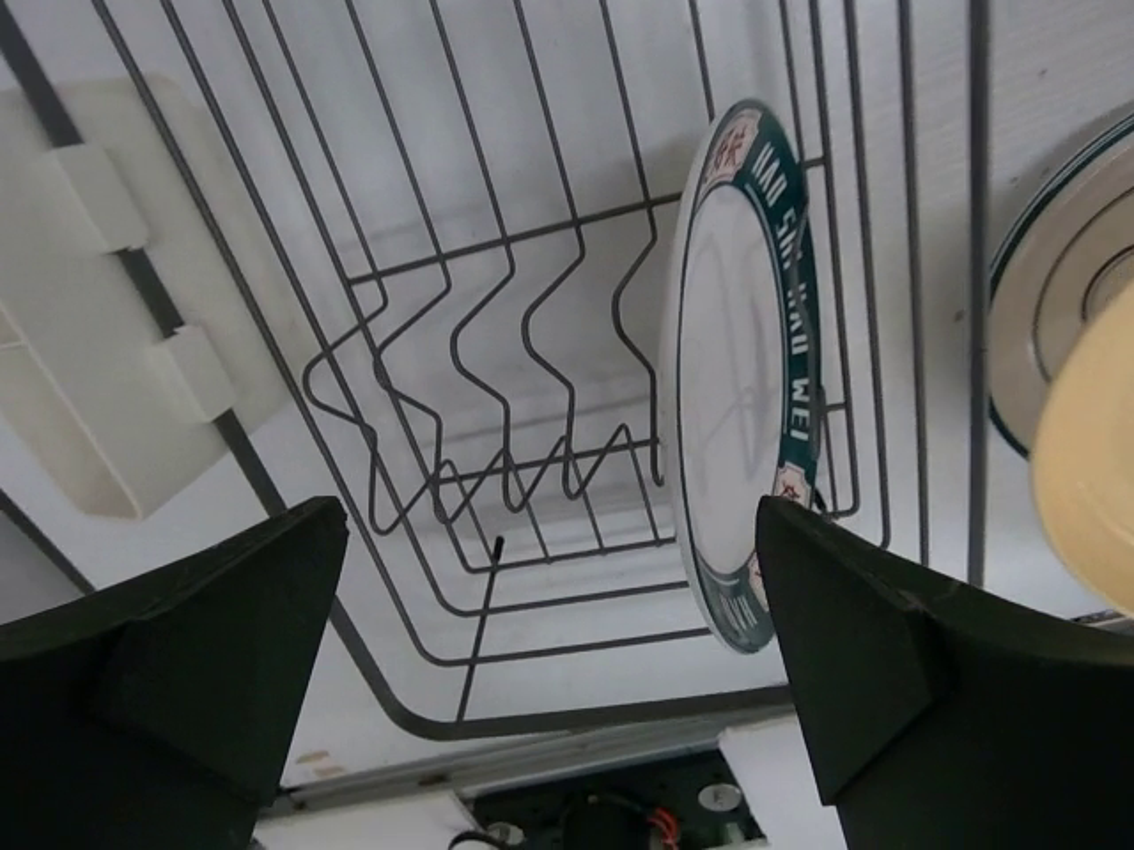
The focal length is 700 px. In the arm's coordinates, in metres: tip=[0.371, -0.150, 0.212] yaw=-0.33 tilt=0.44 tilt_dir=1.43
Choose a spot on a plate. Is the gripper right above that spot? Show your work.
Plate: at (1065, 257)
Going straight down, the gripper lands at: (596, 285)
Offset right in the picture ≈ 0.208 m
Offset up in the picture ≈ 0.016 m
Picture right, in the arm's axes = (cos(yaw), sin(yaw)) = (cos(-0.33), sin(-0.33)) = (0.946, -0.324)
Picture up, in the arm's axes = (-sin(yaw), cos(yaw)) = (0.324, 0.946)
Move = offset right × picture right + offset up × picture up = 0.208 × (0.946, -0.324) + 0.016 × (0.324, 0.946) = (0.202, -0.052) m
Goal = tip + move = (0.371, -0.150) + (0.202, -0.052) = (0.573, -0.202) m
Length of the move = √(0.202² + (-0.052)²) = 0.209 m
Lined up (within 0.02 m)? 0.209 ≥ 0.02, so no
